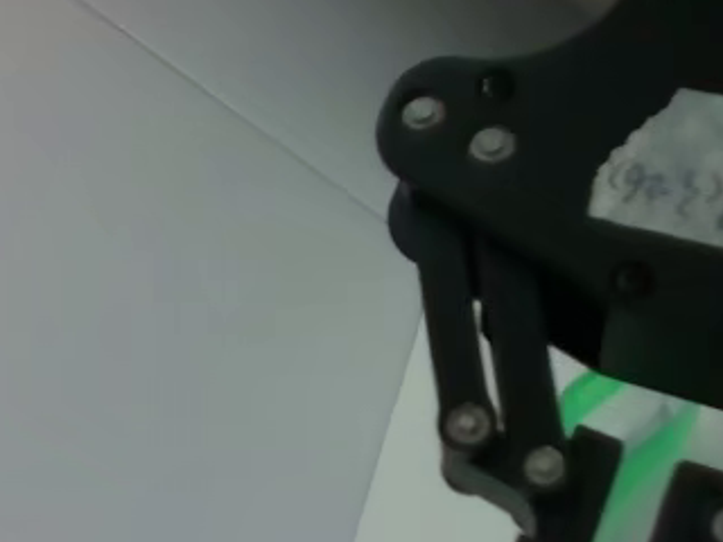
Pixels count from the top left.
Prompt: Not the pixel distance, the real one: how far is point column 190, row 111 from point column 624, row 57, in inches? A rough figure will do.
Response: About 25 inches

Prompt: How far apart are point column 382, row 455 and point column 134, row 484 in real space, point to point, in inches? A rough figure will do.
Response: About 6 inches

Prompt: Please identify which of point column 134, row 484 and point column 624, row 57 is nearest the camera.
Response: Point column 624, row 57

